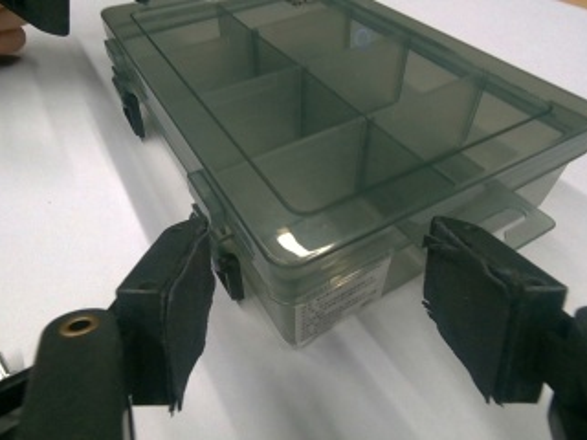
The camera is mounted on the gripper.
Looking through the camera, the spot at column 166, row 275 is about 7 centimetres away.
In camera coordinates, the spot at column 353, row 200 has a depth of 11 centimetres.
Of the spot at column 143, row 149 and the spot at column 422, row 277, the one nearer the lens is the spot at column 422, row 277.
When the spot at column 431, row 274 and the spot at column 123, row 296 are compared by distance to the camera, the closer is the spot at column 123, row 296.
The vector from the spot at column 431, row 274 to the spot at column 143, row 149 has a length of 17 centimetres.
Along the camera's viewing axis, the spot at column 358, row 242 is 11 centimetres out.
The 3D distance between the spot at column 422, row 277 and the spot at column 166, row 275 comes to 11 centimetres.
